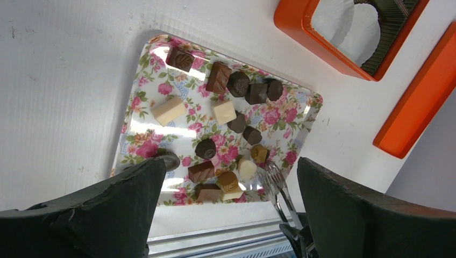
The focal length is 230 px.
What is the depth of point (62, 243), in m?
0.062
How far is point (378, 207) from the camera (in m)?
0.070
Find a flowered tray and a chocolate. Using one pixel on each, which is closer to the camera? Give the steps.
Flowered tray: at (282, 118), depth ≈ 37.8 cm
Chocolate: at (217, 80), depth ≈ 27.8 cm
Comparison: 27.8 < 37.8
Closer: chocolate
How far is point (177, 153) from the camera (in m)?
0.311
